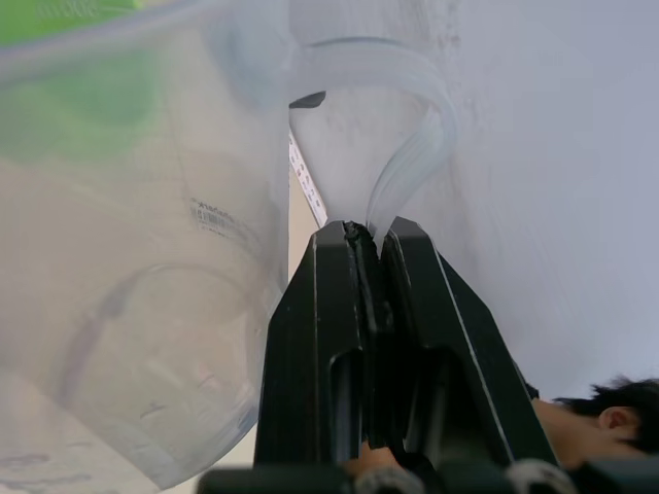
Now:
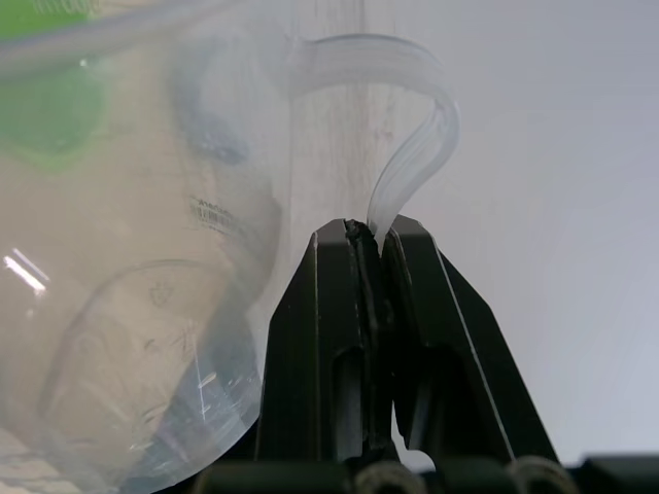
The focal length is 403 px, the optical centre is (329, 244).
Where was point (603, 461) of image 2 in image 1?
on the gripper
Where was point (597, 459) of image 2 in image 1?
on the gripper
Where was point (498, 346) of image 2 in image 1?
on the gripper
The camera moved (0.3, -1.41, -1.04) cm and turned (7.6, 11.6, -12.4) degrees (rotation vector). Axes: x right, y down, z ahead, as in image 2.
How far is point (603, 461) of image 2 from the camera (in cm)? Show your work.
Match in image 1: it moves with the camera, so can't triangulate
Depth ≈ 5.4 cm
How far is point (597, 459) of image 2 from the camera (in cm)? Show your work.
Match in image 1: it moves with the camera, so can't triangulate
Depth ≈ 5.4 cm
